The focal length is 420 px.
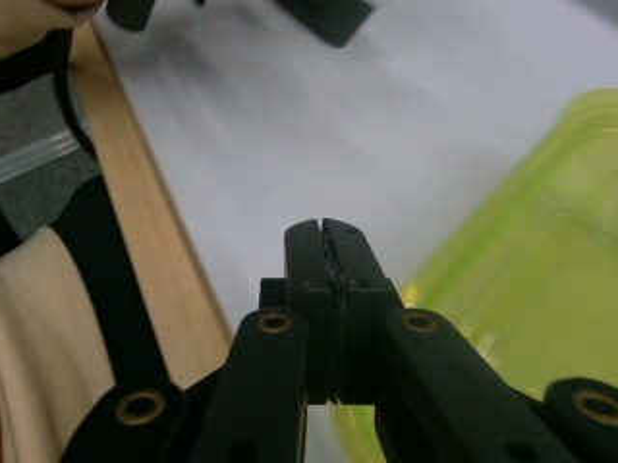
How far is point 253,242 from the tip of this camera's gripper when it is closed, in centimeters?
8.2

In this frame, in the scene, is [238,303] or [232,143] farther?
[232,143]

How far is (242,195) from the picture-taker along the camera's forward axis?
20.3 centimetres

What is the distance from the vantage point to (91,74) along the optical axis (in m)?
0.265

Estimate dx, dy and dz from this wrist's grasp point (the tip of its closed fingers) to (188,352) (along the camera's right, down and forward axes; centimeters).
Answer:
(-5.2, 4.3, 5.7)

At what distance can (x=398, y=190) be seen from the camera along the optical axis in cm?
19.9

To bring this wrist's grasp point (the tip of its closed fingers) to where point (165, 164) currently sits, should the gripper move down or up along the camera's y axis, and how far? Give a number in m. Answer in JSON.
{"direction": "up", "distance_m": 0.041}

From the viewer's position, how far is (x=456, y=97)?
22.5 centimetres

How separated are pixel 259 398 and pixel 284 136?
182 mm

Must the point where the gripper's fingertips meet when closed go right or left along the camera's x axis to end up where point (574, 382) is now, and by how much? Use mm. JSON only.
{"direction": "right", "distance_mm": 34}

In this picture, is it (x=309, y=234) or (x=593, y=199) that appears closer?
(x=309, y=234)

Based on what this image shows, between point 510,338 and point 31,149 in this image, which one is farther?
point 31,149

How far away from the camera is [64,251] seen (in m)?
0.251

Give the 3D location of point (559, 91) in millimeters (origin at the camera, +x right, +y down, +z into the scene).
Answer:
(128, -72, 222)

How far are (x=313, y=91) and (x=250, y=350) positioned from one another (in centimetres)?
19.7

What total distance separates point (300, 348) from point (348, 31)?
152mm

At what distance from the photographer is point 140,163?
0.733 ft

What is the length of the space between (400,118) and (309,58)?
7.0 cm

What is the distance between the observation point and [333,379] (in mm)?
81

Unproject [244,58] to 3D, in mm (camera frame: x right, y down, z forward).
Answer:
(-39, -105, 252)

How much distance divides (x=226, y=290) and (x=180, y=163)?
0.257ft

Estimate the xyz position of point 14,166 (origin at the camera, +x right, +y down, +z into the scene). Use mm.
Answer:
(-730, -160, 993)

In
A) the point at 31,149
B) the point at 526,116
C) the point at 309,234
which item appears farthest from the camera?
the point at 31,149

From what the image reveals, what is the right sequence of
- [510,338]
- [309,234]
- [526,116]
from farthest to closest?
1. [526,116]
2. [510,338]
3. [309,234]

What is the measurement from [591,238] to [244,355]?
174mm

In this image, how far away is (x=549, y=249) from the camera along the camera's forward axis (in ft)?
0.588

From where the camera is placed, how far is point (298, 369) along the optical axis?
2.35 inches
